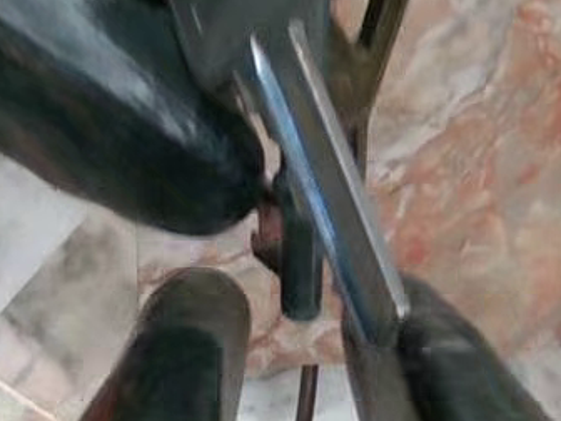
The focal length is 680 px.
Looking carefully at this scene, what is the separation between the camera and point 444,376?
68mm

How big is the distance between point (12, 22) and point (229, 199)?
0.030 metres

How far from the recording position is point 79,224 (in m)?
1.163

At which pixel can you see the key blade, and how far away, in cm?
(311, 184), 7.7 cm

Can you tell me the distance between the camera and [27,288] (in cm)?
104.9

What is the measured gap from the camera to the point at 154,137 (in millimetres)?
78

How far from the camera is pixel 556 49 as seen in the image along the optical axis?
538mm

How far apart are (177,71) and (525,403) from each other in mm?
53

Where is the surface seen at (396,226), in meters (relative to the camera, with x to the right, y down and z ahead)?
(0.105, 0.016, 0.631)

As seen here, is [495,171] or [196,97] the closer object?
[196,97]

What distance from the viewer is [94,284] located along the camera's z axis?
1.071 metres

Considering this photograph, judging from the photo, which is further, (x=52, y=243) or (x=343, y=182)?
(x=52, y=243)

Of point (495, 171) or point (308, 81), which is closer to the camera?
point (308, 81)

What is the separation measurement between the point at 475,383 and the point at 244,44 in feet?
0.140

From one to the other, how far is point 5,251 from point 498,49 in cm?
85.9

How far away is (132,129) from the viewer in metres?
0.078

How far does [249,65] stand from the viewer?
0.075 meters

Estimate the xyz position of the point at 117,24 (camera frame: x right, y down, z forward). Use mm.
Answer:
(-19, -22, 81)
